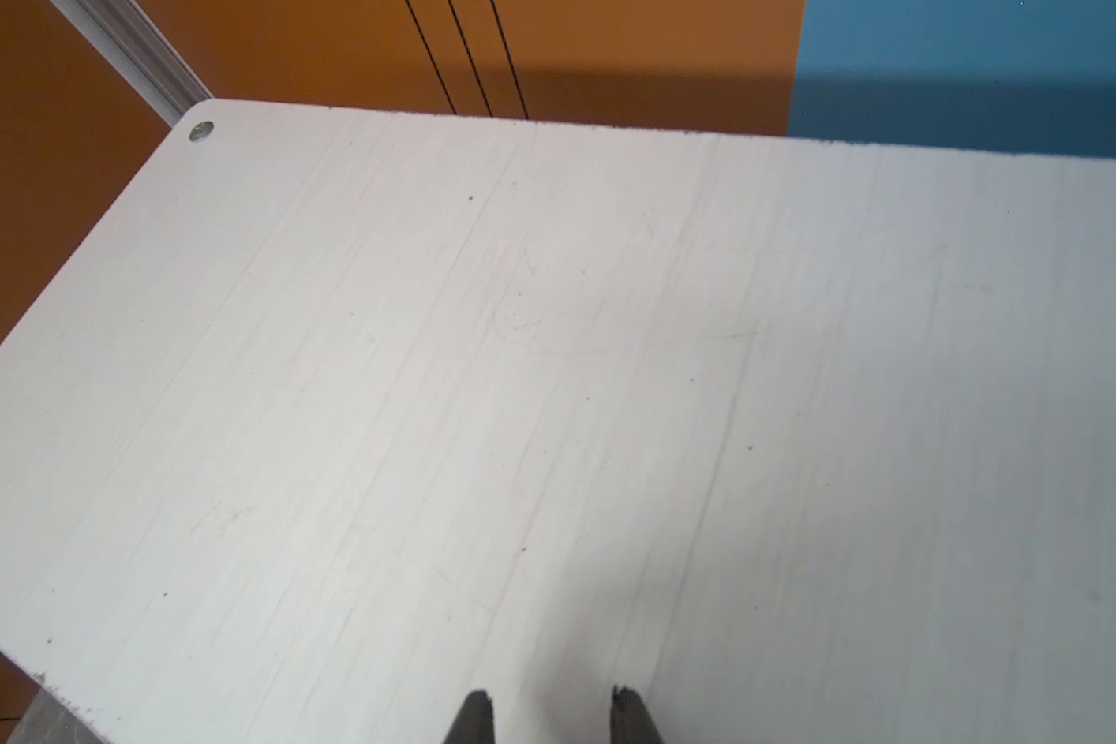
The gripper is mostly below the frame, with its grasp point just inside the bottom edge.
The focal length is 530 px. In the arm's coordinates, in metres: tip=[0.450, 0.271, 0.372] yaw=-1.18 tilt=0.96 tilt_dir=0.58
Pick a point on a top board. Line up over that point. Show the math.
Top board: pixel (845, 443)
Going straight down, the gripper lands at: (568, 720)
Offset right in the picture ≈ 0.059 m
Offset up in the picture ≈ 0.048 m
Picture right, in the arm's axes = (cos(yaw), sin(yaw)) = (cos(-1.18), sin(-1.18)) = (0.381, -0.925)
Picture up, in the arm's axes = (-sin(yaw), cos(yaw)) = (0.925, 0.381)
Move = offset right × picture right + offset up × picture up = 0.059 × (0.381, -0.925) + 0.048 × (0.925, 0.381) = (0.067, -0.036) m
Goal = tip + move = (0.450, 0.271) + (0.067, -0.036) = (0.517, 0.235) m
Distance to move = √(0.067² + (-0.036)²) = 0.076 m
Lined up before the move (within 0.02 m)? 0.076 ≥ 0.02, so no
